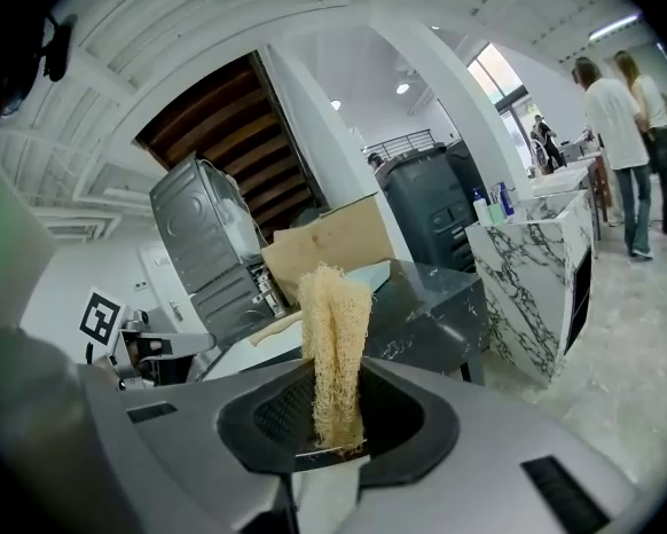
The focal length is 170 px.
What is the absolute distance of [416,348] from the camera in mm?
240

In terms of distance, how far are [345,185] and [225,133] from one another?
1.480 m

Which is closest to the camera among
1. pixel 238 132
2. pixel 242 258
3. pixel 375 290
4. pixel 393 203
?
pixel 375 290

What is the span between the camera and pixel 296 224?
1.588 m

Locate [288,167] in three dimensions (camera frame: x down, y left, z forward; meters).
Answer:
(-1.231, 0.567, 1.965)

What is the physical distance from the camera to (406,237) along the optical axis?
1.160 meters

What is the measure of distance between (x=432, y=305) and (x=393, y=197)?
3.440ft

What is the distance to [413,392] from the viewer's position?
0.187ft

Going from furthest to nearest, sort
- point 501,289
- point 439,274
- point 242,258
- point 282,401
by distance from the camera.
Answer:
point 242,258, point 501,289, point 439,274, point 282,401

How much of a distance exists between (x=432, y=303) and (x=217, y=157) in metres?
2.243

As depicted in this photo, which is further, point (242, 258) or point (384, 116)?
point (384, 116)

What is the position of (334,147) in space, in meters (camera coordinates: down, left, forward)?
(-0.751, 0.002, 0.966)

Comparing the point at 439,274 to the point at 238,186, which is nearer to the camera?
the point at 439,274

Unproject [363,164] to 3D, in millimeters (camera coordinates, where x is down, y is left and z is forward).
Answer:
(-581, -167, 891)

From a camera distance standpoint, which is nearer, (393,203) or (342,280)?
(342,280)

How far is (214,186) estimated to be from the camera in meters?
1.012

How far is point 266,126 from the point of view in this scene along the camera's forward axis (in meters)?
1.465

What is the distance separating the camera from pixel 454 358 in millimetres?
247

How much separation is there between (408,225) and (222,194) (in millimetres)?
1319

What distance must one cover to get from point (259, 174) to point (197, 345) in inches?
89.94

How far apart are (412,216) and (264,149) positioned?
1.774 m

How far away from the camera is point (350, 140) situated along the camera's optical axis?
0.872 meters

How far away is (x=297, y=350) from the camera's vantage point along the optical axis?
0.324 m
